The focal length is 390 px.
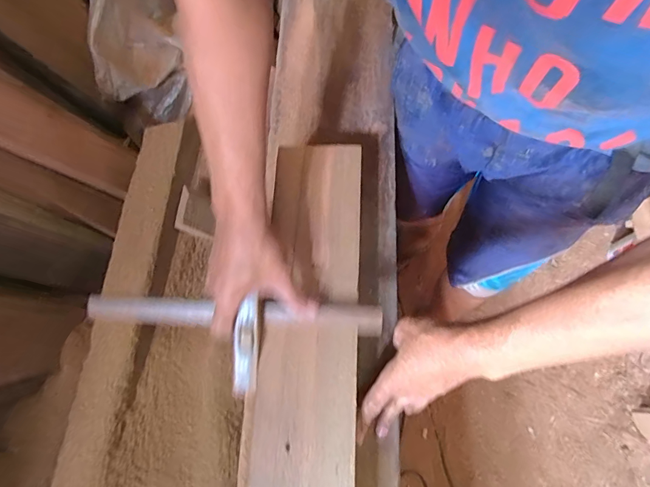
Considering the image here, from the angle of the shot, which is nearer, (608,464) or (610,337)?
(610,337)

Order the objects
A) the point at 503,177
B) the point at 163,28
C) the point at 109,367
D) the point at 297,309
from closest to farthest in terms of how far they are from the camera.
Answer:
the point at 297,309 → the point at 503,177 → the point at 109,367 → the point at 163,28

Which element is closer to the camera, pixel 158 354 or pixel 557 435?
pixel 158 354

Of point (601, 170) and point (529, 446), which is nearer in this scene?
point (601, 170)

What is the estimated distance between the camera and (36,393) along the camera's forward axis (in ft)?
2.505

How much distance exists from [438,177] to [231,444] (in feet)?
1.838

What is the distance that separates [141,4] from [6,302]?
763 mm

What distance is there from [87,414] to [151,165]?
1.601ft

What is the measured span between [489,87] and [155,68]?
91.0 cm

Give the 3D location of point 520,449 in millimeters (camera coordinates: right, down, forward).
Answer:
(553, 584, 1098)

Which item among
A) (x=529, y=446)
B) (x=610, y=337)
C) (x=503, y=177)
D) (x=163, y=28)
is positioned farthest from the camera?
(x=529, y=446)

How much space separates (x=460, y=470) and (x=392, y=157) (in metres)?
0.950

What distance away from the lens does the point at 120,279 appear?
2.360 ft

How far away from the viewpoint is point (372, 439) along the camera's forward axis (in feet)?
1.576

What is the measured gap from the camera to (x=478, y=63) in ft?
1.134

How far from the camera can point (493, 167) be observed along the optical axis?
0.547 m

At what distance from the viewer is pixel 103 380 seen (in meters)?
0.637

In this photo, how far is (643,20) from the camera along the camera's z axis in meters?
0.207

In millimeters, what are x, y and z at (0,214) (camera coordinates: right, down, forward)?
(-615, -56, 735)

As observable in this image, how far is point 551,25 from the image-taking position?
25.6cm

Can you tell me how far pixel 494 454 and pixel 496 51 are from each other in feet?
3.716

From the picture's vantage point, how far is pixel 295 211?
50.4cm

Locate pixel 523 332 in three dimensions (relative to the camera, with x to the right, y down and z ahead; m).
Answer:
(0.176, 0.079, 0.344)
